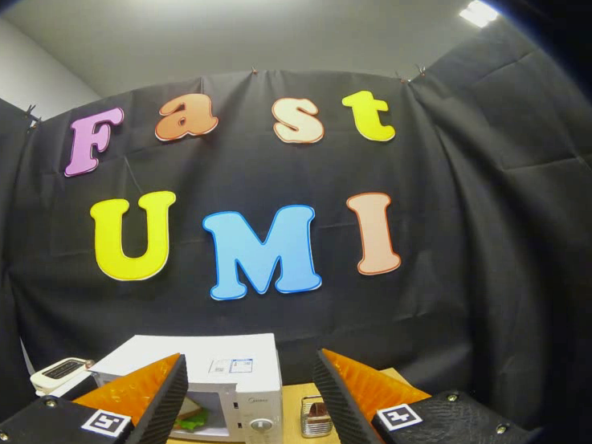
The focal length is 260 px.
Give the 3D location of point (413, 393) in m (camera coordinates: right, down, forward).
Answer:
(0.060, 0.084, 0.084)

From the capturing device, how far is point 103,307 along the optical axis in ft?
2.004

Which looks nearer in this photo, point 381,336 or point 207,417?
point 207,417

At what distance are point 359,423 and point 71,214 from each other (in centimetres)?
98.5

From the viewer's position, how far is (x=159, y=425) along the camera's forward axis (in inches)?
2.43

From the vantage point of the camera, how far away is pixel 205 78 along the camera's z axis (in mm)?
838

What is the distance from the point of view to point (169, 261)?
27.24 inches

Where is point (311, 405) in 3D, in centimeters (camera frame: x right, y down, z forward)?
(6.3, 48.1, 45.8)

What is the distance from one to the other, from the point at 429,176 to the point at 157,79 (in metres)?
2.182

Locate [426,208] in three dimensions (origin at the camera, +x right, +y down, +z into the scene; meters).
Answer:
(0.491, -0.069, 0.875)

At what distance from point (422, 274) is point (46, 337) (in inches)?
56.07

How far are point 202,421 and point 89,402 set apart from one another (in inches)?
21.12

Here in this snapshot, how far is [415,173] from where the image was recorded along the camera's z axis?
90.2 centimetres

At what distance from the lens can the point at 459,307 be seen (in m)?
0.796

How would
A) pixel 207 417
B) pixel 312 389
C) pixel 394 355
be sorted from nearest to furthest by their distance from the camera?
pixel 207 417, pixel 312 389, pixel 394 355

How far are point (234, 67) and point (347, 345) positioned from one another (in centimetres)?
223.3

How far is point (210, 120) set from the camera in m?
0.789

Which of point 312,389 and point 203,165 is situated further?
point 203,165

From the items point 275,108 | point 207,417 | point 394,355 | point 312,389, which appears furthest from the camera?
point 275,108

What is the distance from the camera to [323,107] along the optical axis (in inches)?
35.42

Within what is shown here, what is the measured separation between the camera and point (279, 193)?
31.34 inches

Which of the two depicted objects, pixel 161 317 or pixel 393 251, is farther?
pixel 393 251

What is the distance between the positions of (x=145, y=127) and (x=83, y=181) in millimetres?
314
